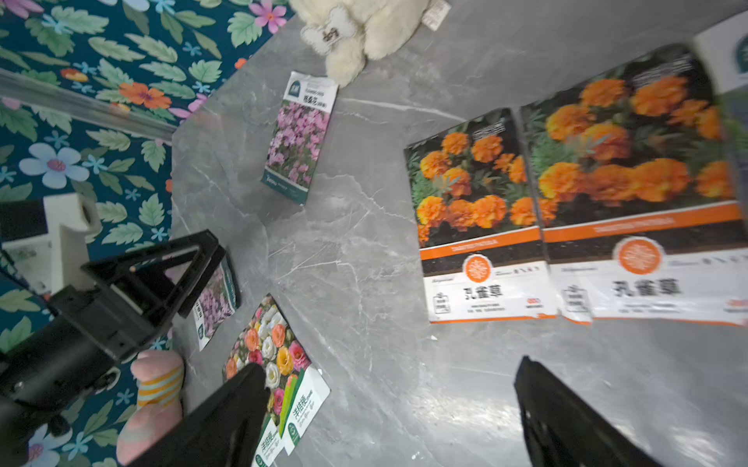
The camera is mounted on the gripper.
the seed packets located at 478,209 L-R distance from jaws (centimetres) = 8.7 to the right
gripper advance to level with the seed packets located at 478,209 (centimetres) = 16.6
